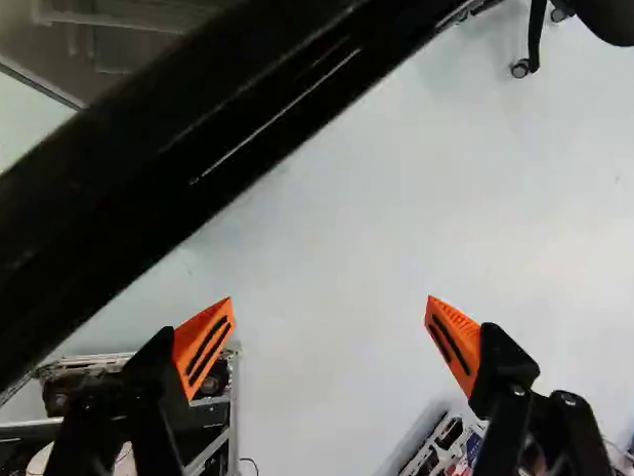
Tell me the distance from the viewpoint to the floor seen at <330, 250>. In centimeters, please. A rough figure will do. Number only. 93
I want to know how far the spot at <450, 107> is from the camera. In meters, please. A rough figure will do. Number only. 0.98
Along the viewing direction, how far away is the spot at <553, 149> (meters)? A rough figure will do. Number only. 1.18
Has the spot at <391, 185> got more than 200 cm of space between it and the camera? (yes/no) no
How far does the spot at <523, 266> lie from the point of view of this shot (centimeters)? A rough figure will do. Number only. 123
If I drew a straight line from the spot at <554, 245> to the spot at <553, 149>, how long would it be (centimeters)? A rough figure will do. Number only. 52
